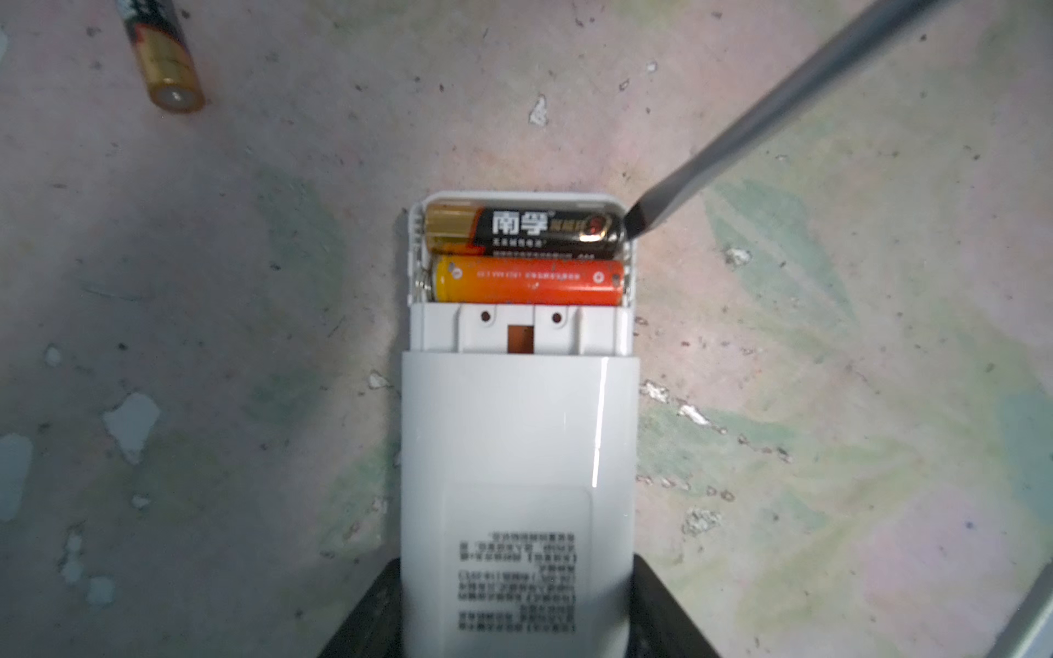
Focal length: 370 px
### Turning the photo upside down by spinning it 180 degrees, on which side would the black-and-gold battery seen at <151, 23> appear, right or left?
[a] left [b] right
b

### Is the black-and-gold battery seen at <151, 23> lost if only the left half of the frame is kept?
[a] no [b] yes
a

